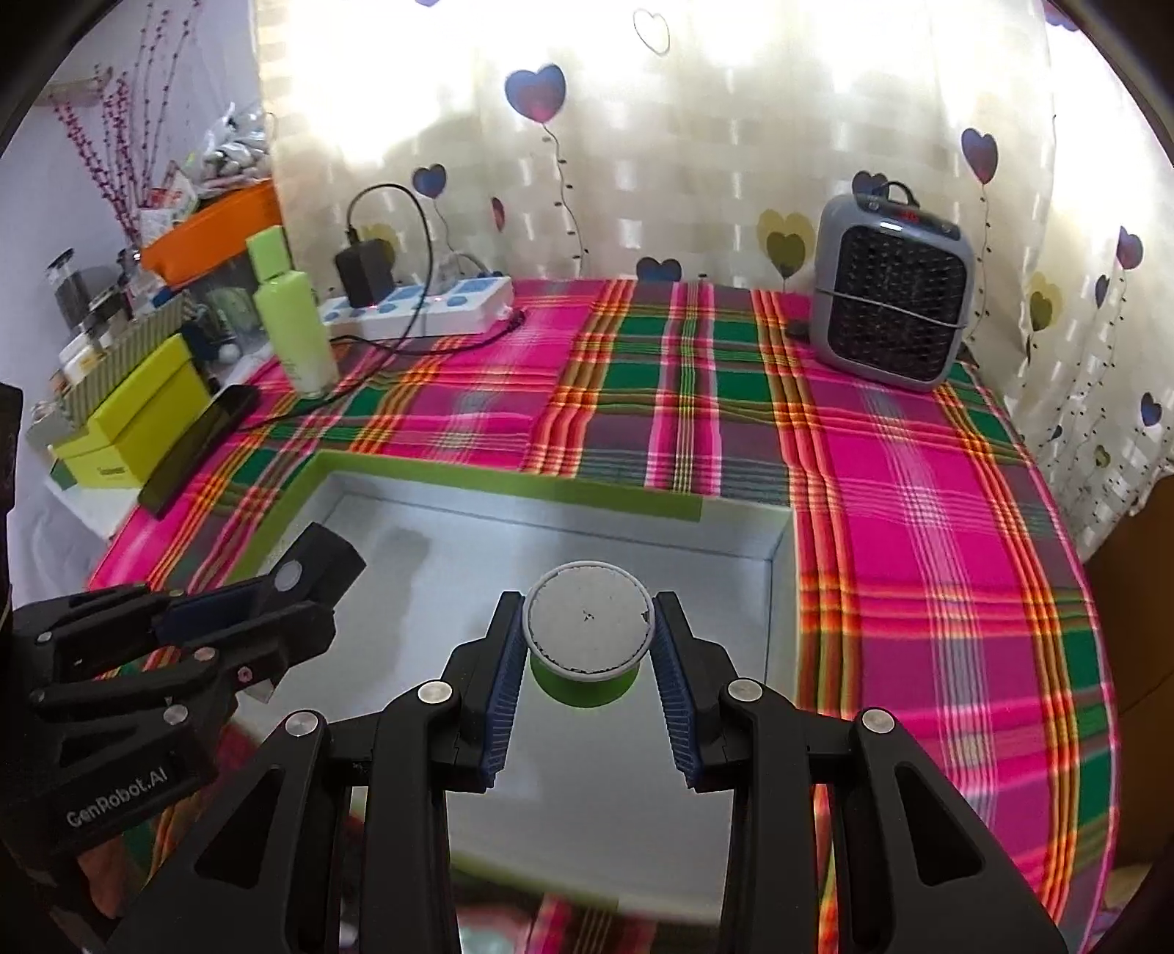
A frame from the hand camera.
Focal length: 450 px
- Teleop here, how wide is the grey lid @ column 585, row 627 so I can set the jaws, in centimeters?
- 3.2 cm
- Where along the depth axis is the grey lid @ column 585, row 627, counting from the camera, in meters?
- 0.108 m
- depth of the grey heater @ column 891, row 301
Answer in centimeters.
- 22.6 cm
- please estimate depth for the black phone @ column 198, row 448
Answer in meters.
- 0.294 m
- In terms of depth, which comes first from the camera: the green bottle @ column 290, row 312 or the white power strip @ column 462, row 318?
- the green bottle
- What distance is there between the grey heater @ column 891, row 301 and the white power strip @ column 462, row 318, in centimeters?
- 33.3 cm
